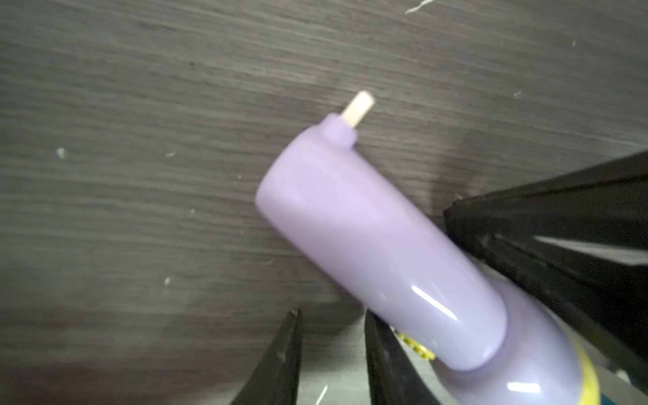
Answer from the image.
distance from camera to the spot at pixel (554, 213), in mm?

63

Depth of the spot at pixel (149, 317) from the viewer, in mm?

86

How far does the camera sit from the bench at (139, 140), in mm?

84

